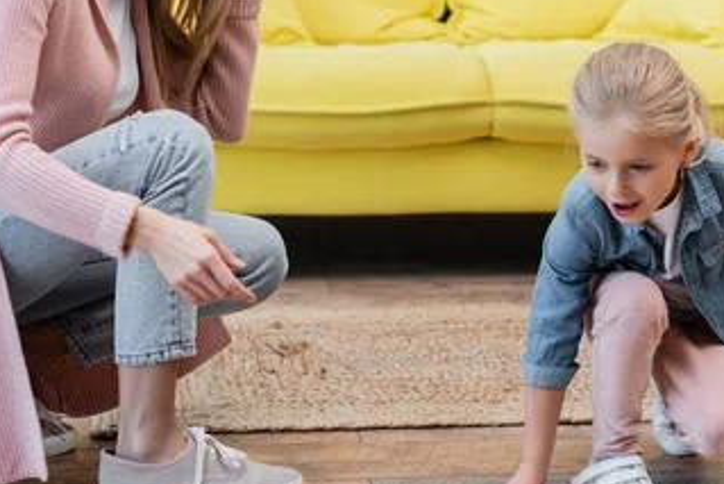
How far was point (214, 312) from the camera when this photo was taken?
2015mm

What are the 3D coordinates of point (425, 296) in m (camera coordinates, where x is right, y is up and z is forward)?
(0.11, -0.10, 3.03)

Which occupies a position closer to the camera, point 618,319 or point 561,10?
point 618,319

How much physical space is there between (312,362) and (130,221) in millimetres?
936

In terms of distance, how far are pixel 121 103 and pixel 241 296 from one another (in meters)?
0.46

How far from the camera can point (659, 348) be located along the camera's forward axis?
6.50ft

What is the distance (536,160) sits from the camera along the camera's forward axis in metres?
3.07

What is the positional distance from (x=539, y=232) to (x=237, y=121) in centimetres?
151

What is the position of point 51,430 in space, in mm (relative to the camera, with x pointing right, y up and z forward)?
(-393, -238, 2151)

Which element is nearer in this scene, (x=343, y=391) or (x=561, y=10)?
(x=343, y=391)

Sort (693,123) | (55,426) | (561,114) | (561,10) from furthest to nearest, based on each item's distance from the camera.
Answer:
1. (561,10)
2. (561,114)
3. (55,426)
4. (693,123)

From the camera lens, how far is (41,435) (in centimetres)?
203

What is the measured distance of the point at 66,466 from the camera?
2104 millimetres

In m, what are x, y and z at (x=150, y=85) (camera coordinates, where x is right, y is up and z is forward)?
(-0.26, 0.19, 2.05)

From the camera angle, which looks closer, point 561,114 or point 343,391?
point 343,391

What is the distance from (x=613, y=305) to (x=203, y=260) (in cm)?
50

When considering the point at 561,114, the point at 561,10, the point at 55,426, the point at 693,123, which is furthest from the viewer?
the point at 561,10

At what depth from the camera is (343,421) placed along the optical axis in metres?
2.25

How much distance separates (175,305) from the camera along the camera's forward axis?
1823mm

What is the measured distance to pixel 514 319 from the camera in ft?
9.17

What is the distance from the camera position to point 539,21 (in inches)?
138

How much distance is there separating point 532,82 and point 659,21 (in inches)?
16.8

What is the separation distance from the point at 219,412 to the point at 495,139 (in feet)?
3.18
